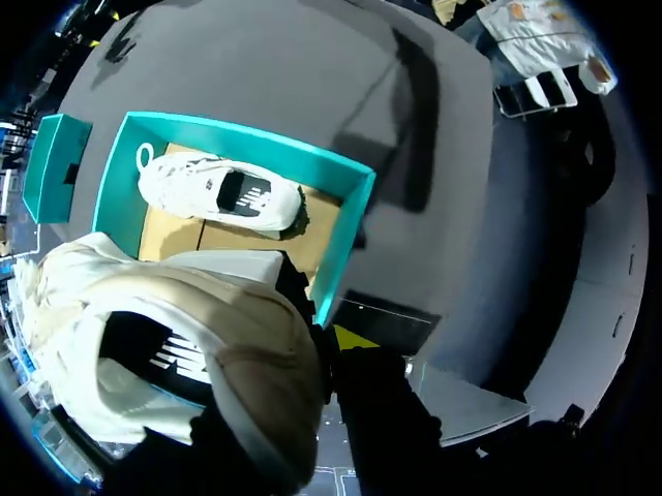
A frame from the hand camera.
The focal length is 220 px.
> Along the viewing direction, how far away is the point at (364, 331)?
~0.378 meters.
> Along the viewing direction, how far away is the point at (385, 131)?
~0.343 meters.
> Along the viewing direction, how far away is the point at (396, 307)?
~0.378 meters.
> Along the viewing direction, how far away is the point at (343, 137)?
~0.340 meters.
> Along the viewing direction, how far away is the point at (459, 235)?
~0.373 meters.
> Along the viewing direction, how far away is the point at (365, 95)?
~0.332 meters.
